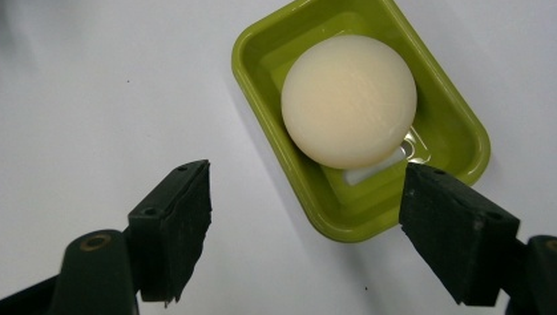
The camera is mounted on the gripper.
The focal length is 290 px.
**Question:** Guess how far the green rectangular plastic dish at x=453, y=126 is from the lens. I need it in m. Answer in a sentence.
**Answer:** The distance from the camera to the green rectangular plastic dish at x=453, y=126 is 0.144 m.

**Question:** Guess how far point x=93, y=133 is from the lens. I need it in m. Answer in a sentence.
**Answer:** The distance from the camera to point x=93, y=133 is 0.208 m.

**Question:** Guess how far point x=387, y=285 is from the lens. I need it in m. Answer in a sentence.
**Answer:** The distance from the camera to point x=387, y=285 is 0.162 m.

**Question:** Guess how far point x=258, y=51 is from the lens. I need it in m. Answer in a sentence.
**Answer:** The distance from the camera to point x=258, y=51 is 0.170 m.

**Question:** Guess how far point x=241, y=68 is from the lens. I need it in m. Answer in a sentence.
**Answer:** The distance from the camera to point x=241, y=68 is 0.158 m.

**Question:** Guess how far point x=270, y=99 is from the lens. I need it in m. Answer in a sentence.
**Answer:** The distance from the camera to point x=270, y=99 is 0.167 m.

